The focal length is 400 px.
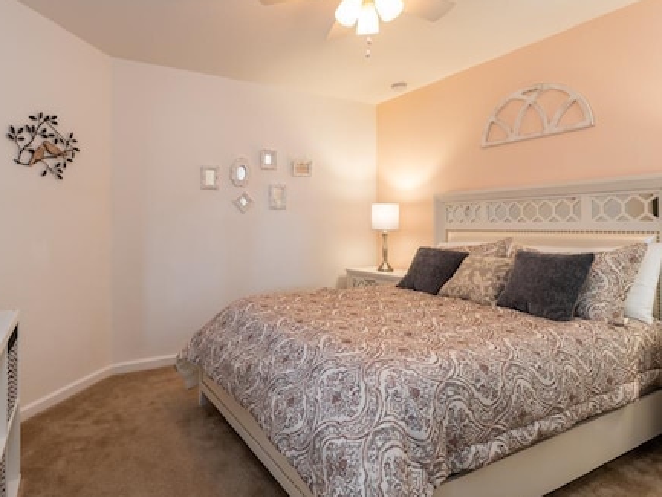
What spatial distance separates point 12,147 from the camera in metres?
2.15

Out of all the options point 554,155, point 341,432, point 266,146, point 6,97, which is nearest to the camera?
point 341,432

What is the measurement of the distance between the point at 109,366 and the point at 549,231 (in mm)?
3449

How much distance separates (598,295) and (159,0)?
2.99 meters

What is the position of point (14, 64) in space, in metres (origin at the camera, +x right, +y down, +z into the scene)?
(-1.93, -1.12, 2.13)

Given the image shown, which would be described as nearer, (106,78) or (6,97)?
(6,97)

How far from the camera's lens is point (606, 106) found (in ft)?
9.35

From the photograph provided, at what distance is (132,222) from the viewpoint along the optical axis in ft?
10.2

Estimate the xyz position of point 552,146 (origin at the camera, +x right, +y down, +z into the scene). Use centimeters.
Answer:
(156, -76, 313)

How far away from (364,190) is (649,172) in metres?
2.42

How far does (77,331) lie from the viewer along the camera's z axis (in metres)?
2.69

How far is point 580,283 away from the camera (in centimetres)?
233

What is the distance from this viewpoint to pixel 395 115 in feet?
14.4

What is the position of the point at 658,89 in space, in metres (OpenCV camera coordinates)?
(1.91, -0.96, 2.64)

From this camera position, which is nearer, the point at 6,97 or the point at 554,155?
the point at 6,97

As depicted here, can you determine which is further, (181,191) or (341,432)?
(181,191)

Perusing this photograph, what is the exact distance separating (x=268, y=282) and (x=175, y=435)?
1820 mm

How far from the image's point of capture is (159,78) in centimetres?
316

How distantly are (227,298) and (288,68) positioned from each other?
213cm

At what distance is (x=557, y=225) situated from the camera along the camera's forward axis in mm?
3054

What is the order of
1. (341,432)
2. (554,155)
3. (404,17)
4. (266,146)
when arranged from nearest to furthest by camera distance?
(341,432) → (404,17) → (554,155) → (266,146)

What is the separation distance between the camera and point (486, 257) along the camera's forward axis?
288 centimetres

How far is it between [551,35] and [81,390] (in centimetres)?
423
